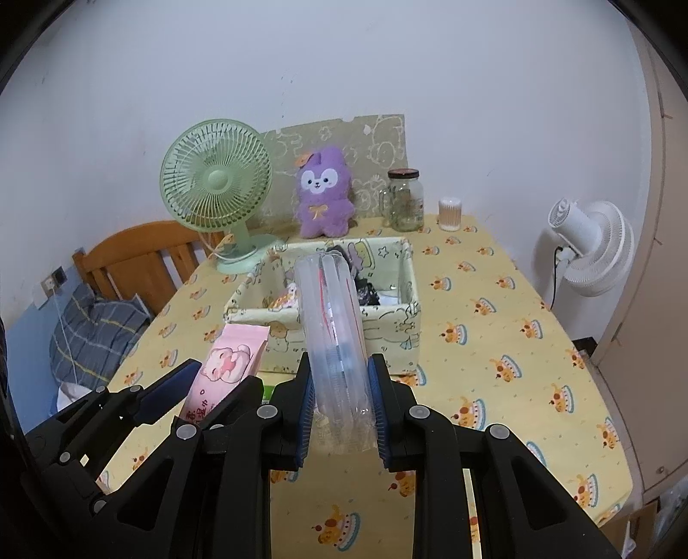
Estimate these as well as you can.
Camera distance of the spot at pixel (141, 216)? 71.7 cm
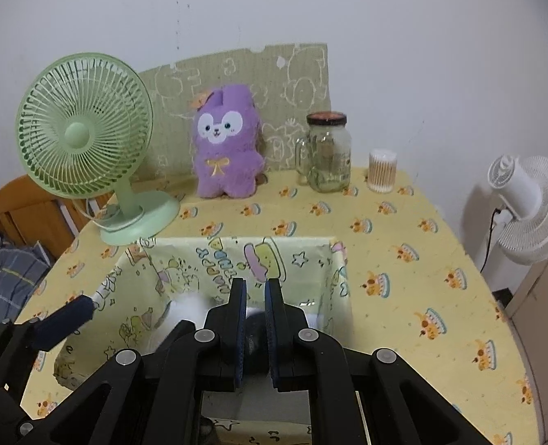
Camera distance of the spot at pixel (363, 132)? 50.7 cm
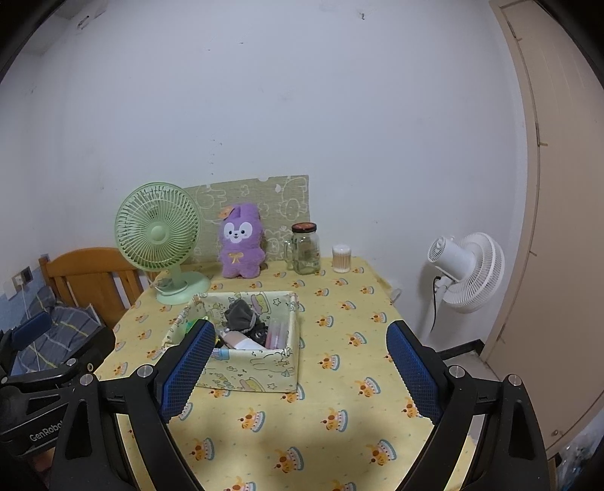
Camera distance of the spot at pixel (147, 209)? 43.0 cm
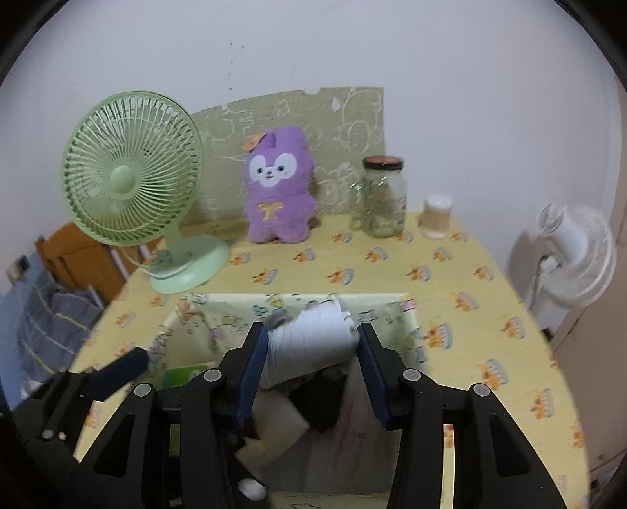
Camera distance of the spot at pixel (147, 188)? 23.8 cm
